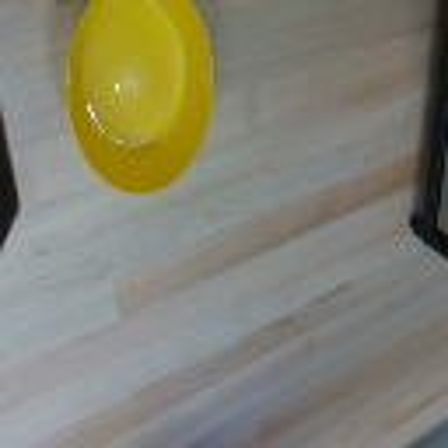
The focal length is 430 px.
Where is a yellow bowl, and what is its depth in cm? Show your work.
Position in the image: (141, 75)
Edges: (68, 96), (211, 96)
Size in the image = 211 - 68 = 143 px
Actual size ≈ 11.8 cm
Depth = focal length · actual size / size in the image = 430 · 11.8 / 143 = 35.5 cm
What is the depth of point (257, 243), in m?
0.475
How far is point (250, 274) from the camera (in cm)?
48.3
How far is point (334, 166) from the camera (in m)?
0.486
